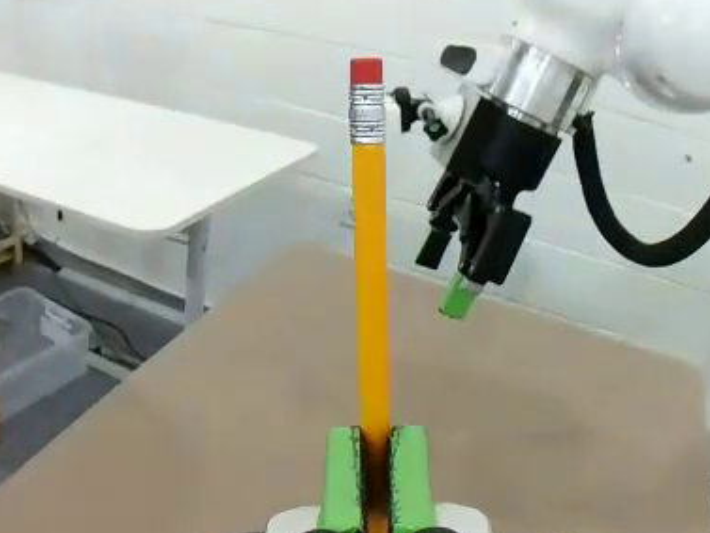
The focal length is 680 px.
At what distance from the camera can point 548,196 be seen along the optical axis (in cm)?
168.0

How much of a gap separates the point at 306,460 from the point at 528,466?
0.684 ft

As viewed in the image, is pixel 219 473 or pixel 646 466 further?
pixel 646 466

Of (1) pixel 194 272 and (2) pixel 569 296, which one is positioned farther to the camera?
(2) pixel 569 296

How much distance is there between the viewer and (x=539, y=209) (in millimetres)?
1703

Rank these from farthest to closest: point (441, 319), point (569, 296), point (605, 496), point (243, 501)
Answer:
point (569, 296) > point (441, 319) > point (605, 496) > point (243, 501)

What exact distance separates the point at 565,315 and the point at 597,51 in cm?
141.9

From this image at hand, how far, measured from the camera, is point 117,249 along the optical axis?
2.404 meters

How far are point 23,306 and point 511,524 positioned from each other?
76.01 inches

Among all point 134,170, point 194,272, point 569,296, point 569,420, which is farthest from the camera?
point 569,296

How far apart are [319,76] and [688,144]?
0.978 metres

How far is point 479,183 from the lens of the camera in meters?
0.515

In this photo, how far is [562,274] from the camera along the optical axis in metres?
1.752

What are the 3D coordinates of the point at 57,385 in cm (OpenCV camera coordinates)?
(-89.3, 35.2, 189.7)

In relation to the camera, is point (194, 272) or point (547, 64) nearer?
point (547, 64)

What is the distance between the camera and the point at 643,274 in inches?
65.35

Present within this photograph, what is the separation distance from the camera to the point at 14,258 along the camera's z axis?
2442 millimetres

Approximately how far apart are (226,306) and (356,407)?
8.65 inches

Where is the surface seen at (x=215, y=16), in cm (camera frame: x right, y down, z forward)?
(-39.9, -72.0, 184.6)

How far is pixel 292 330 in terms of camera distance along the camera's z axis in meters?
0.765

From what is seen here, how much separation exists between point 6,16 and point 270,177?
162.5 cm

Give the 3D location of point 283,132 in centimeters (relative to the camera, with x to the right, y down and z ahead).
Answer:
(-20.3, -37.9, 190.6)

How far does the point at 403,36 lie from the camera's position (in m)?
1.678
